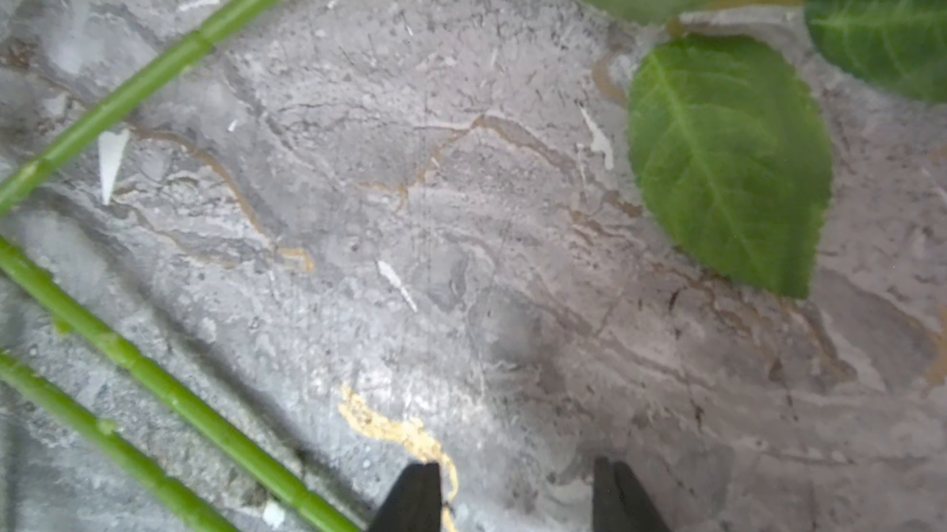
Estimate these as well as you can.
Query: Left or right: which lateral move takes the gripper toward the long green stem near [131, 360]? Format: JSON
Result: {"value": "left"}
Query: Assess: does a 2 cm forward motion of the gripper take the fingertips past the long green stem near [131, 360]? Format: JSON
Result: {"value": false}
